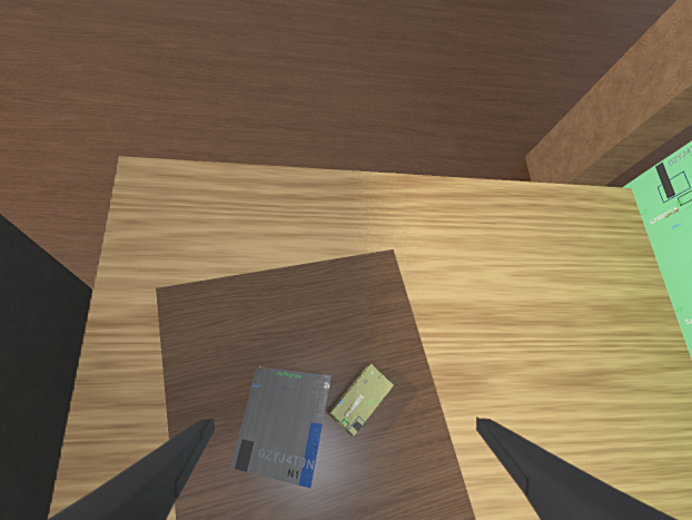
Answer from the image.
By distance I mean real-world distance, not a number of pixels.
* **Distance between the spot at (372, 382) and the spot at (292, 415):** 104 mm
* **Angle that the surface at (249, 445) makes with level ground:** 31°
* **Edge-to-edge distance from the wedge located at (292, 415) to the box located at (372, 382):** 10 mm
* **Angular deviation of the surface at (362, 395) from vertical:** 90°
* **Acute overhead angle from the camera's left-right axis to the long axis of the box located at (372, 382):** 49°
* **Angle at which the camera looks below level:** 66°
